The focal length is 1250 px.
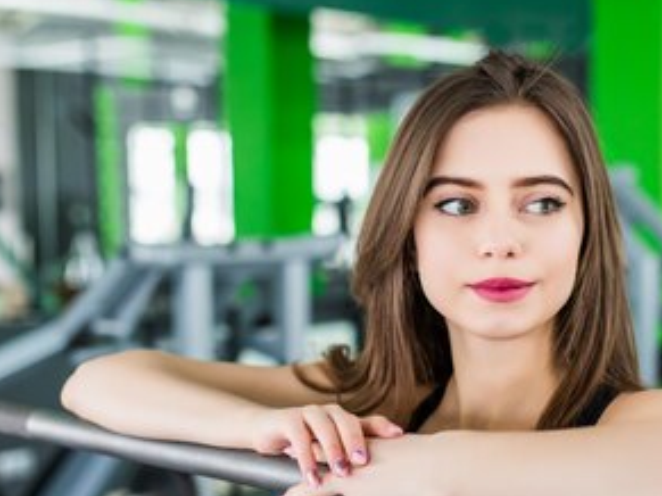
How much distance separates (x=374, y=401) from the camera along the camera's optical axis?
1.18 meters

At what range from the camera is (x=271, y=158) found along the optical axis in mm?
6046

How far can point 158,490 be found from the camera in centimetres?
263

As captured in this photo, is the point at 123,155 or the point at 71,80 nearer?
the point at 123,155

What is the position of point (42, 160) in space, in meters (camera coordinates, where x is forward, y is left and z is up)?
(12.77, 2.86, 0.86)

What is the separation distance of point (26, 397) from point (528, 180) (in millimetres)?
4092

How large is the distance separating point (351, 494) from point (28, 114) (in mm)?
12770

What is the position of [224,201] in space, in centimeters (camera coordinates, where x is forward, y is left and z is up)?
(1136, 95, 41)

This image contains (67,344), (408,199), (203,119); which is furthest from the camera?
(203,119)

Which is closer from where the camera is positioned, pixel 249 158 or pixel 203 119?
pixel 249 158

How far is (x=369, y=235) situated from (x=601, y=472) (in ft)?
1.54

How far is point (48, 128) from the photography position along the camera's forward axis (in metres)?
12.8

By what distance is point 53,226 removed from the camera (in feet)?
37.8

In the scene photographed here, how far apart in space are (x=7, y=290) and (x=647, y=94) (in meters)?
4.46

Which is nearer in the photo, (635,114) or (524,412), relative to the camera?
(524,412)

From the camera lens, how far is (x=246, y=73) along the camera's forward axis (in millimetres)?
6067

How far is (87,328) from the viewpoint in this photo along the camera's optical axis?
2.86 m

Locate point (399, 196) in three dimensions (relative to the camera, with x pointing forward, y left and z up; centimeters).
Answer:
(104, -6, 4)

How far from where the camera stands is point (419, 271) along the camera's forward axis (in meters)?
1.07

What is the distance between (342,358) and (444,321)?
0.14m

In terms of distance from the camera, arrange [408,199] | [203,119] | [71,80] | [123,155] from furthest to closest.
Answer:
[71,80] > [203,119] > [123,155] > [408,199]

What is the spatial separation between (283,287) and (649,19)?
297cm

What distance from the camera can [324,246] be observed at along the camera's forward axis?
9.32ft
